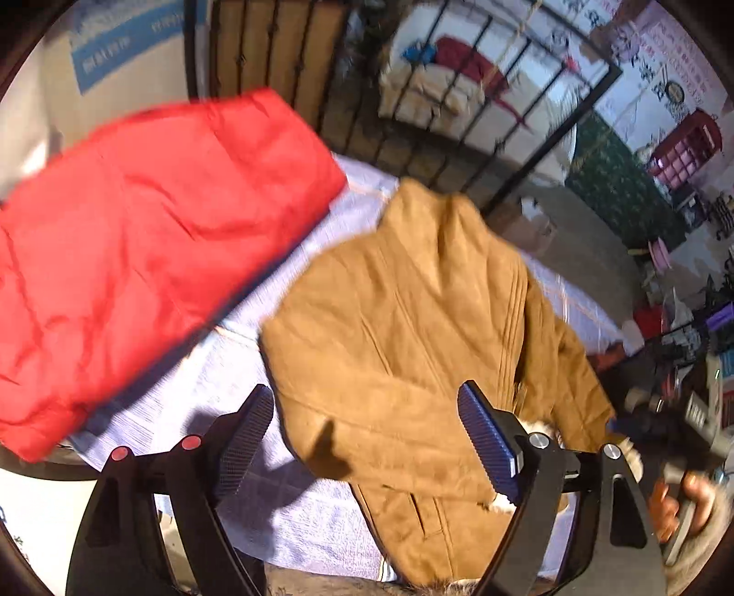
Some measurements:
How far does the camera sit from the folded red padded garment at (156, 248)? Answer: Roughly 19.8cm.
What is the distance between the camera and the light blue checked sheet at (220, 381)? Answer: Roughly 29.2cm.
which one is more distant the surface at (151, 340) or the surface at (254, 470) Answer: The surface at (254, 470).
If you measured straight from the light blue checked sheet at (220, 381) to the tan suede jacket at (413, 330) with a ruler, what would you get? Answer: Roughly 24.8cm.
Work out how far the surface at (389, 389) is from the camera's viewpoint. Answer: Roughly 32.0cm.
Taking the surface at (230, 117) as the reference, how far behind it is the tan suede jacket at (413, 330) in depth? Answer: Roughly 12.0cm.
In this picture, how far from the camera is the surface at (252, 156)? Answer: Roughly 25.7cm.
